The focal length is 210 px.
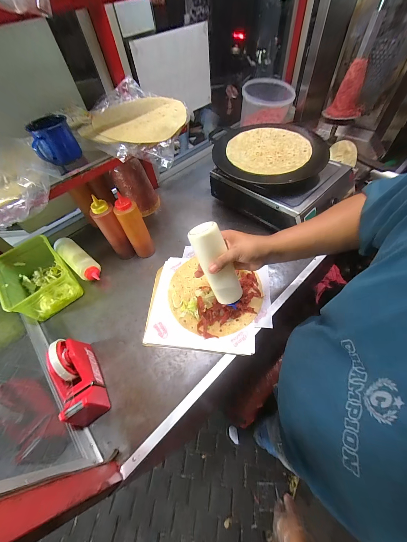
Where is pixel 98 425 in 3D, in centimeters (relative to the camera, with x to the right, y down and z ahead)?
(-20.9, 30.8, 41.3)

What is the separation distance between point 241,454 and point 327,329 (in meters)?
1.245

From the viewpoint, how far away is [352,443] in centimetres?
20.8

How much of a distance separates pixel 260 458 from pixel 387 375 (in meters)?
1.321

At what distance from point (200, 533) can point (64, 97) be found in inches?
74.15

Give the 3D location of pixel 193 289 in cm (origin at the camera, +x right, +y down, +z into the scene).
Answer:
(-2.8, 4.9, 56.4)

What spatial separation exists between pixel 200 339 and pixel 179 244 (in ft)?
1.079

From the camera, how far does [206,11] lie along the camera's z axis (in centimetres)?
140.7

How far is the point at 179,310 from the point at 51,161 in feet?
1.394

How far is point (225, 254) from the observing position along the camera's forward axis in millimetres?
391

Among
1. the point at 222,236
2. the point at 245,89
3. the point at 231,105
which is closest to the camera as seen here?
the point at 222,236

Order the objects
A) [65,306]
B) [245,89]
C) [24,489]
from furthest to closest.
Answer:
1. [245,89]
2. [65,306]
3. [24,489]

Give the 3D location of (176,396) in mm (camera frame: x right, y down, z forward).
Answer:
(-56, 260, 430)

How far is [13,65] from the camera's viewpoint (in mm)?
526

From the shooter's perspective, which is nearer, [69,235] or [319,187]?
[319,187]

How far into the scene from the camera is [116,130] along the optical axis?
0.451 m

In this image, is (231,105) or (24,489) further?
(231,105)

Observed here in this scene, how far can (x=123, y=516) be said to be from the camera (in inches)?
41.57

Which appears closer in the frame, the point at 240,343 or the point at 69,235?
the point at 240,343

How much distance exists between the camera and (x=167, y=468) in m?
1.147

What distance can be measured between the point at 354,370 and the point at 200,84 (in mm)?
1011

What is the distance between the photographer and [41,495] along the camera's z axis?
22.2cm

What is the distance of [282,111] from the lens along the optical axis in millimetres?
889
